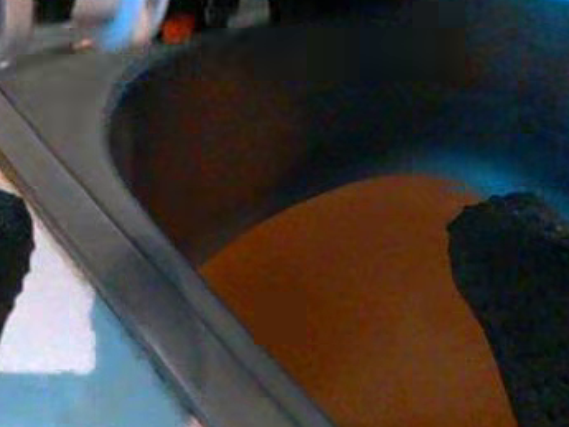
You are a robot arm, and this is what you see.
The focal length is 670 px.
Measured from the camera, the point at (x=279, y=391) is 0.183 metres away.
The point at (x=274, y=218) appears at a camera distance of 0.445 metres.
A string stretched from the point at (x=279, y=391) to the point at (x=559, y=353) would measure 0.108 metres.
From where the picture was taken, the point at (x=559, y=353) is about 0.085 metres away.
The estimated depth of the point at (x=142, y=416) from the camera is 0.173 metres.
